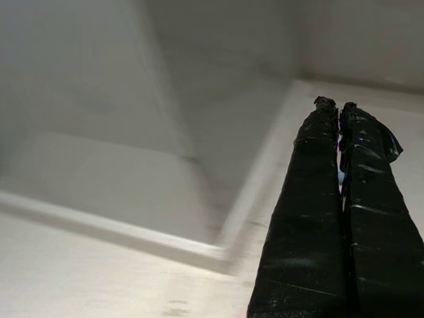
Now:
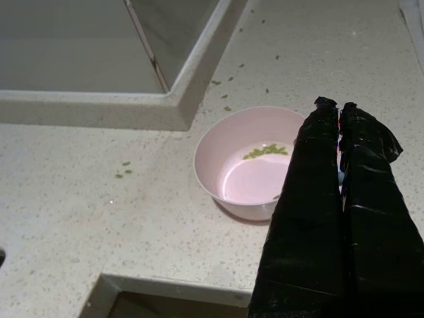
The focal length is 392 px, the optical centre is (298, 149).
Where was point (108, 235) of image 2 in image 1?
out of view
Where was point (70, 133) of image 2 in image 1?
[132, 258]
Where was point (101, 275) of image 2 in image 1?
out of view
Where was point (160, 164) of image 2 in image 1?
[203, 309]
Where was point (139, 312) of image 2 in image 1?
out of view
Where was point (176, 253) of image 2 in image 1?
out of view
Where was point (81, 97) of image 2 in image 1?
[147, 234]
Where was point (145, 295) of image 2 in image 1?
out of view
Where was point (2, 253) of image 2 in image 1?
out of view
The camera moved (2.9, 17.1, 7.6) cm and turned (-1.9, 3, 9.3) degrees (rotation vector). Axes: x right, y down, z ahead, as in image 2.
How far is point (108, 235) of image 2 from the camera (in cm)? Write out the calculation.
Same point in image 1: out of view, so can't triangulate
Estimated depth ≈ 32.8 cm
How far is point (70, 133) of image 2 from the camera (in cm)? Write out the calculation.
Same point in image 1: (132, 258)
Lens distortion: small
With the camera's turn undone = (132, 258) rotated by (1.9, -3, -9.3) degrees = (128, 274)
Disparity in y = 274 - 133 = 141 px
Pixels from centre = 274 - 149 = 125 px
Depth = (focal length · move down - pixels from centre · move ahead) / disparity = (392 · 17.1 - 125 · 7.6) / 141 = (6703.2 - 950) / 141 = 5753.2 / 141 = 40.8 cm
